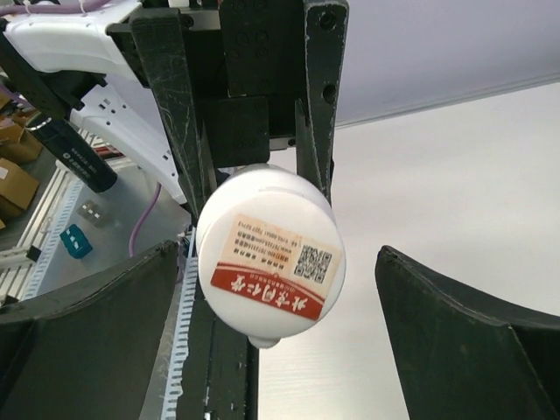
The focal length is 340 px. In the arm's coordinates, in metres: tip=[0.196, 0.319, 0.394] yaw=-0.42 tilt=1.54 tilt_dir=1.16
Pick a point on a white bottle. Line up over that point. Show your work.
White bottle: pixel (271, 248)
Going straight down, the gripper lands at: (348, 400)
Gap right in the picture ≈ 0.014 m, ignoring height (the point only appears left of the landing spot because of the viewpoint)
Gap up in the picture ≈ -0.032 m, ignoring height (the point only appears above the landing spot because of the viewpoint)
Picture right, in the arm's axes = (cos(yaw), sin(yaw)) = (cos(-0.42), sin(-0.42)) = (0.913, -0.408)
Picture up, in the arm's axes = (-sin(yaw), cos(yaw)) = (0.408, 0.913)
Move = gap right × picture right + gap up × picture up = 0.014 × (0.913, -0.408) + (-0.032) × (0.408, 0.913) = (0.000, -0.035) m
Target = tip + move = (0.196, 0.319) + (0.000, -0.035) = (0.196, 0.284) m
Distance to move = √(0.000² + (-0.035)²) = 0.035 m
Already lined up (within 0.02 m)? 0.035 ≥ 0.02, so no
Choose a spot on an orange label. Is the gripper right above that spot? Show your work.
Orange label: pixel (271, 266)
Going straight down, the gripper lands at: (348, 400)
Gap right in the picture ≈ 0.014 m, ignoring height (the point only appears left of the landing spot because of the viewpoint)
Gap up in the picture ≈ -0.036 m, ignoring height (the point only appears above the landing spot because of the viewpoint)
Picture right, in the arm's axes = (cos(yaw), sin(yaw)) = (cos(-0.42), sin(-0.42)) = (0.913, -0.408)
Picture up, in the arm's axes = (-sin(yaw), cos(yaw)) = (0.408, 0.913)
Move = gap right × picture right + gap up × picture up = 0.014 × (0.913, -0.408) + (-0.036) × (0.408, 0.913) = (-0.002, -0.039) m
Target = tip + move = (0.196, 0.319) + (-0.002, -0.039) = (0.194, 0.280) m
Distance to move = √((-0.002)² + (-0.039)²) = 0.039 m
Lined up (within 0.02 m)? 0.039 ≥ 0.02, so no
